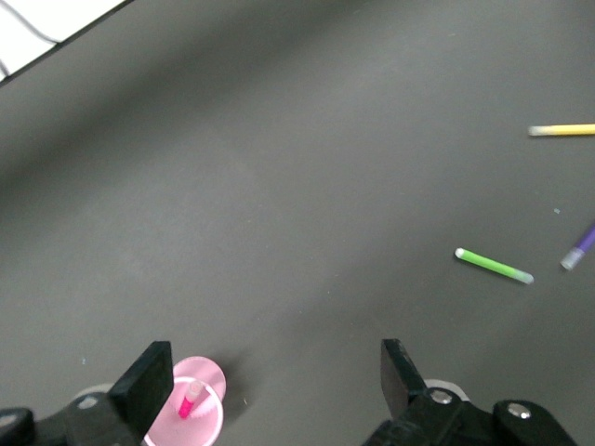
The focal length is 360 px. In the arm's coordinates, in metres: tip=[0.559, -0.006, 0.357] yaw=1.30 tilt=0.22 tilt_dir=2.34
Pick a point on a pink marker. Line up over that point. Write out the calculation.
Pink marker: at (190, 402)
Spot straight below the gripper: (266, 296)
Error right in the image ≈ -0.103 m
Error up in the image ≈ -0.136 m
Image right, in the arm's axes = (cos(yaw), sin(yaw)) = (cos(1.30), sin(1.30)) = (0.267, 0.964)
Image up, in the arm's axes = (-sin(yaw), cos(yaw)) = (-0.964, 0.267)
Move = error right × image right + error up × image up = -0.103 × (0.267, 0.964) + (-0.136) × (-0.964, 0.267) = (0.104, -0.136) m
Goal = tip + move = (0.559, -0.006) + (0.104, -0.136) = (0.663, -0.142) m
Distance to move = √(0.104² + (-0.136)²) = 0.171 m
Lined up before the move (within 0.02 m)? 0.171 ≥ 0.02, so no
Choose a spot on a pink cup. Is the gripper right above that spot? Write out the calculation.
Pink cup: at (200, 421)
Spot straight below the gripper: (266, 296)
Error right in the image ≈ -0.088 m
Error up in the image ≈ -0.154 m
Image right, in the arm's axes = (cos(yaw), sin(yaw)) = (cos(1.30), sin(1.30)) = (0.267, 0.964)
Image up, in the arm's axes = (-sin(yaw), cos(yaw)) = (-0.964, 0.267)
Move = error right × image right + error up × image up = -0.088 × (0.267, 0.964) + (-0.154) × (-0.964, 0.267) = (0.125, -0.126) m
Goal = tip + move = (0.559, -0.006) + (0.125, -0.126) = (0.684, -0.132) m
Distance to move = √(0.125² + (-0.126)²) = 0.177 m
Lined up (within 0.02 m)? 0.177 ≥ 0.02, so no
